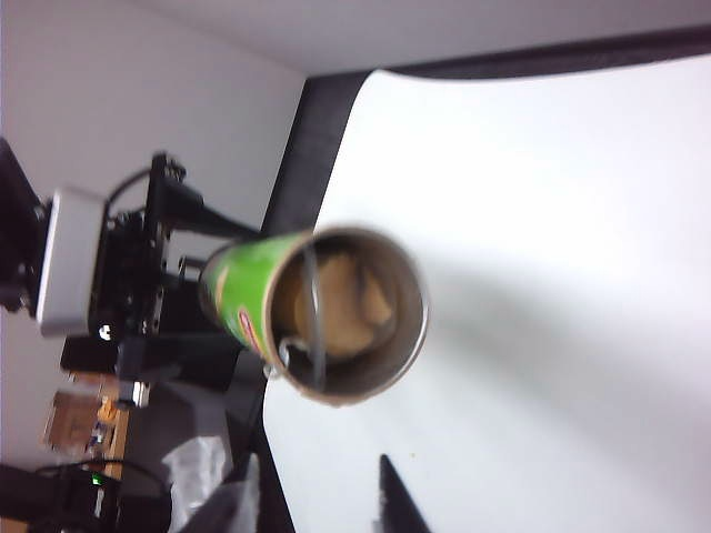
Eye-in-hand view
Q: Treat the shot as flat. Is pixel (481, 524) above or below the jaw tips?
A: below
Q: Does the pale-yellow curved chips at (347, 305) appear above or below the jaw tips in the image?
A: above
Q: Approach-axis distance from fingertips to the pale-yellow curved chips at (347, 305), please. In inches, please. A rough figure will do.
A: 4 in
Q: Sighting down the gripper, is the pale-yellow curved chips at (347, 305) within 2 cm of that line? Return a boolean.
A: false
